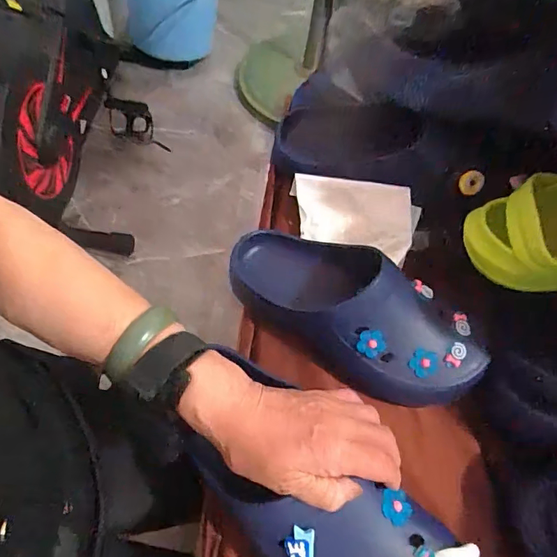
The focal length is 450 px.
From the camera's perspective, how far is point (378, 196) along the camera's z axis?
1.603 feet

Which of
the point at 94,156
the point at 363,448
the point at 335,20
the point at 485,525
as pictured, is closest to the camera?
the point at 363,448

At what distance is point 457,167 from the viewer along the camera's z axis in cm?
46.9

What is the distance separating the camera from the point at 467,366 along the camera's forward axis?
400 mm

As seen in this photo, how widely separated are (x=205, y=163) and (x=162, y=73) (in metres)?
0.41

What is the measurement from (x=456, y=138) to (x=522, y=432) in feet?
0.91

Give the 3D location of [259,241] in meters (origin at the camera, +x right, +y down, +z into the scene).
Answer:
(-0.020, -0.037, 0.469)

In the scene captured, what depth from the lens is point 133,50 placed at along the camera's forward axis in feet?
4.83

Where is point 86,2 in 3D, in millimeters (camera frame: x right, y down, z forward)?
(-553, -787, 1329)

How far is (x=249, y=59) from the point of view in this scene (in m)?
1.59

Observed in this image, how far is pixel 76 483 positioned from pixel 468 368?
0.35 metres

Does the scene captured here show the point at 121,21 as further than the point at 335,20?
Yes

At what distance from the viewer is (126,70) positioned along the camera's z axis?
4.916 feet

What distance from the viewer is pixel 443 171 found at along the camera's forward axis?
0.48m

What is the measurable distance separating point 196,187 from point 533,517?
3.851ft

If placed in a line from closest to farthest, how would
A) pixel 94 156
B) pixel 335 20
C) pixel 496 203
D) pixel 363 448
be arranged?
1. pixel 363 448
2. pixel 496 203
3. pixel 335 20
4. pixel 94 156

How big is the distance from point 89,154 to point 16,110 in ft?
1.27

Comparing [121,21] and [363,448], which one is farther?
[121,21]

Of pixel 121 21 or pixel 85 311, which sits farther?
pixel 121 21

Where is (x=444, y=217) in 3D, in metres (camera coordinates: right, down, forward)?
(0.179, -0.064, 0.502)

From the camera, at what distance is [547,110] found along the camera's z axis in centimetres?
40.2

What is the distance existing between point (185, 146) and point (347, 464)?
4.192ft

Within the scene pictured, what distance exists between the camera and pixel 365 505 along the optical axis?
1.054 ft
